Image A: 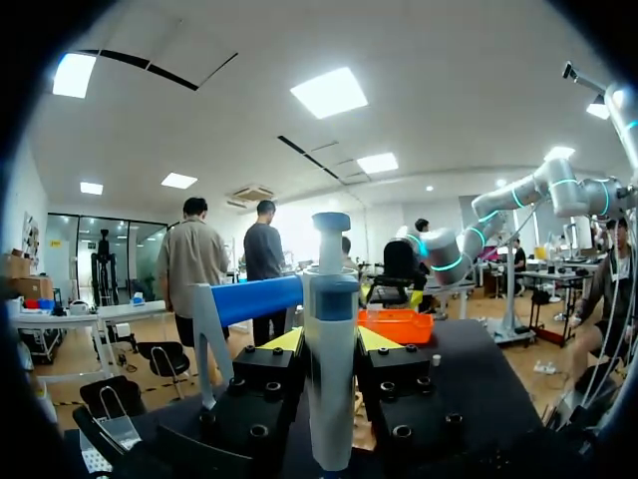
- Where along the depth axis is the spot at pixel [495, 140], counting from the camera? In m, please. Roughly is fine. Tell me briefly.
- Close to 2.1 metres.
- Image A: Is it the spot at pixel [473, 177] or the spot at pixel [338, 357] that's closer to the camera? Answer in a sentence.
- The closer one is the spot at pixel [338, 357].
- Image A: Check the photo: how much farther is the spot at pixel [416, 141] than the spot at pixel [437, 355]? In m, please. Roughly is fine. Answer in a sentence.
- It's 2.0 metres farther away.
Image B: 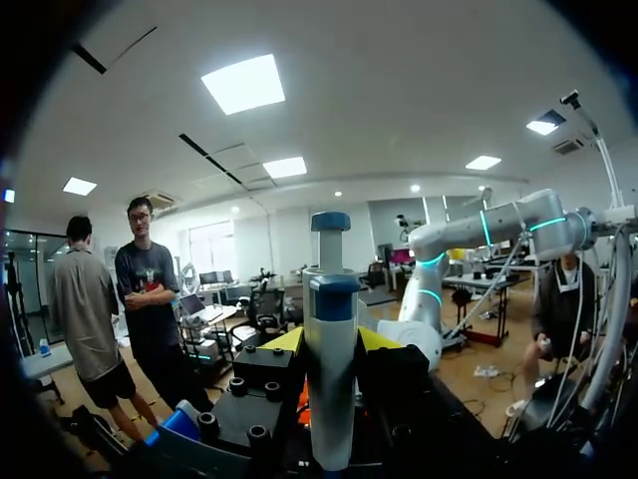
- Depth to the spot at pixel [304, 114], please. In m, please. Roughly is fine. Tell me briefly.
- Roughly 1.8 metres.
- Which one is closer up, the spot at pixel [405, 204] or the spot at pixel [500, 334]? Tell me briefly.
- the spot at pixel [500, 334]
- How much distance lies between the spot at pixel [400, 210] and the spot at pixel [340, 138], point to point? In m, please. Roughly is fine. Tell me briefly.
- Straight line: 3.7 metres.
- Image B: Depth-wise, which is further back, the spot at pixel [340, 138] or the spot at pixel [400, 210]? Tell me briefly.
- The spot at pixel [400, 210], by depth.
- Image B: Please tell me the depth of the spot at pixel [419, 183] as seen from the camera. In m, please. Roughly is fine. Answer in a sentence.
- Its depth is about 4.2 metres.
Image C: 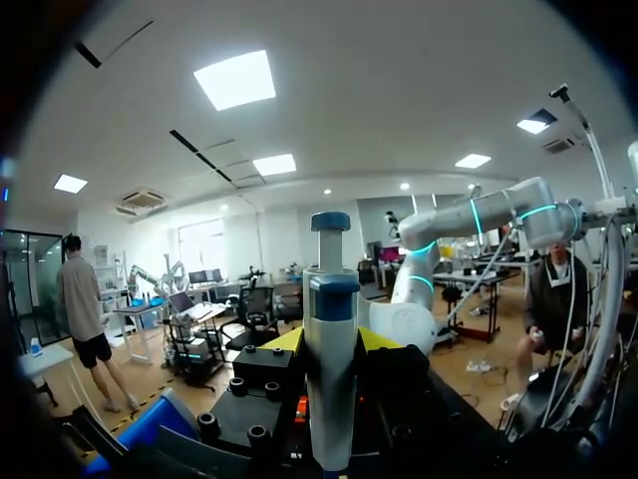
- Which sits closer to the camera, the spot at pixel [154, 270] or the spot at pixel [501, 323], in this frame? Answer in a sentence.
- The spot at pixel [501, 323] is closer.
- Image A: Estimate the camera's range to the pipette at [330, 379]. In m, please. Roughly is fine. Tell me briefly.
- 0.1 metres or so.
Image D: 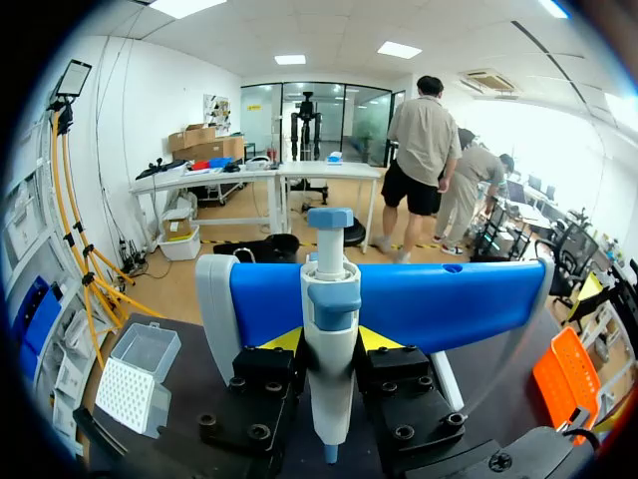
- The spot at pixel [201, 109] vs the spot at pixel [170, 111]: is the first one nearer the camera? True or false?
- false
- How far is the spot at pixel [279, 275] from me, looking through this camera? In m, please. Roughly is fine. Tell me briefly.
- Close to 0.1 metres.
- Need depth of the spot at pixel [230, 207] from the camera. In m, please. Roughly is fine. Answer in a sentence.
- The spot at pixel [230, 207] sits about 2.7 metres away.
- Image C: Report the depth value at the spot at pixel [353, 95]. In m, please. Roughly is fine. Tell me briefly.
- 1.7 metres or so.
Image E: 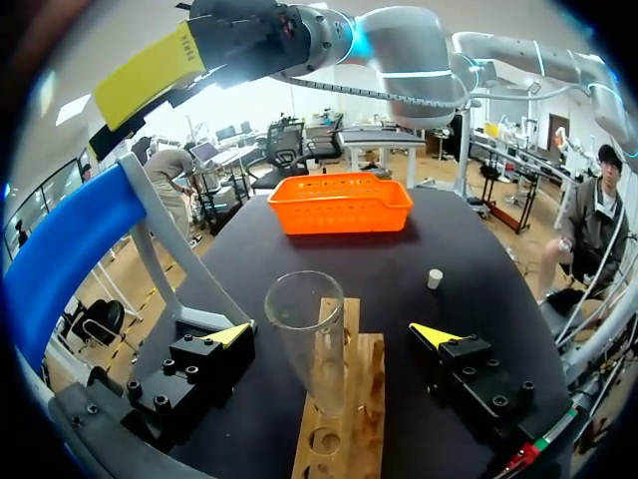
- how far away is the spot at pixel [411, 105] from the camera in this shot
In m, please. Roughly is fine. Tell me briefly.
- Approximately 0.2 metres.
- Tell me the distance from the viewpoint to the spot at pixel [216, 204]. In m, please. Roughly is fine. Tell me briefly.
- Around 2.3 metres.
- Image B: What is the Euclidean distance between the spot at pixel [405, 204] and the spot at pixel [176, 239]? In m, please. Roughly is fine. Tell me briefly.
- Close to 6.6 metres.
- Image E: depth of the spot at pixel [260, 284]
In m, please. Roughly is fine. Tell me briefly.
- Depth: 0.4 metres.
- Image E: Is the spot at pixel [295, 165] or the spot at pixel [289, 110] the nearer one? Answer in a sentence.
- Pretty sure it's the spot at pixel [295, 165].
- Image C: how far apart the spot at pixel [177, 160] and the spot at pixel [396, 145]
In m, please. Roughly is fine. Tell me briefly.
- About 3.1 metres apart.
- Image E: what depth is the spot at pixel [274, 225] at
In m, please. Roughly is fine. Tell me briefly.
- 0.5 metres, roughly.
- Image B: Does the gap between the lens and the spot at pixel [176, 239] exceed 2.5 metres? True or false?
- true
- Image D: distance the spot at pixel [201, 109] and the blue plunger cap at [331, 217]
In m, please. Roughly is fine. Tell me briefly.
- Estimated: 4.2 metres.
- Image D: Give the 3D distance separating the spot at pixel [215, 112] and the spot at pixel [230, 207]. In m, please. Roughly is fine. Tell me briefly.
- Close to 2.3 metres.
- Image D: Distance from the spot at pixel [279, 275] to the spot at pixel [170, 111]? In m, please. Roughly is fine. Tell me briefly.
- 3.4 metres
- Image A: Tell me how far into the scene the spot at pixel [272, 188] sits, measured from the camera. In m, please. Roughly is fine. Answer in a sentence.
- The camera is 4.1 metres from the spot at pixel [272, 188].
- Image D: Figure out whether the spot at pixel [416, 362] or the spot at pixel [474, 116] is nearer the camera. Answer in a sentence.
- The spot at pixel [416, 362] is the nearer one.
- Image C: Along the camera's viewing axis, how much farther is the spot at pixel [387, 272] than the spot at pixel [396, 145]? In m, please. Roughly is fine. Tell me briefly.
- Roughly 2.2 metres.
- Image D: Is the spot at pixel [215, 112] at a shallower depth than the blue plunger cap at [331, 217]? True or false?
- false
